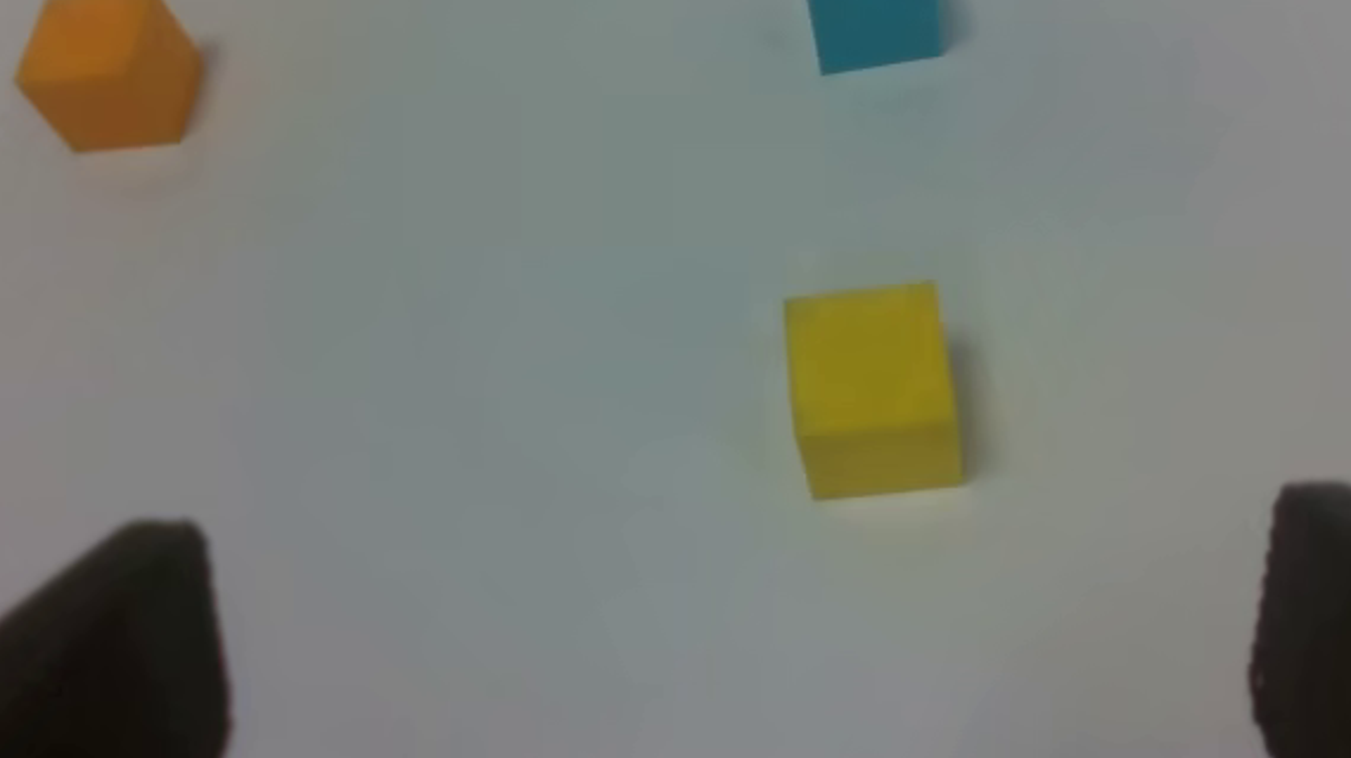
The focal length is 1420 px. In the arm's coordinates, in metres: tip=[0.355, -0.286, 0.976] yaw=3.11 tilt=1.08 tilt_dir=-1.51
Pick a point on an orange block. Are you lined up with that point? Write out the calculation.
Orange block: at (112, 65)
Spot straight below the gripper: below the picture
Error right in the picture ≈ -0.215 m
Error up in the picture ≈ 0.275 m
Picture right, in the arm's axes = (cos(yaw), sin(yaw)) = (cos(3.11), sin(3.11)) = (-1.000, 0.032)
Picture up, in the arm's axes = (-sin(yaw), cos(yaw)) = (-0.032, -1.000)
Move = error right × picture right + error up × picture up = -0.215 × (-1.000, 0.032) + 0.275 × (-0.032, -1.000) = (0.206, -0.282) m
Target = tip + move = (0.355, -0.286) + (0.206, -0.282) = (0.561, -0.568) m
Distance to move = √(0.206² + (-0.282)²) = 0.349 m
Lined up (within 0.02 m)? 0.349 ≥ 0.02, so no
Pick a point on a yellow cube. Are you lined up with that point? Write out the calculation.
Yellow cube: at (871, 375)
Spot straight below the gripper: below the picture
Error right in the picture ≈ 0.015 m
Error up in the picture ≈ 0.136 m
Picture right, in the arm's axes = (cos(yaw), sin(yaw)) = (cos(3.11), sin(3.11)) = (-1.000, 0.032)
Picture up, in the arm's axes = (-sin(yaw), cos(yaw)) = (-0.032, -1.000)
Move = error right × picture right + error up × picture up = 0.015 × (-1.000, 0.032) + 0.136 × (-0.032, -1.000) = (-0.019, -0.136) m
Target = tip + move = (0.355, -0.286) + (-0.019, -0.136) = (0.336, -0.422) m
Distance to move = √((-0.019)² + (-0.136)²) = 0.137 m
Lined up (within 0.02 m)? 0.137 ≥ 0.02, so no
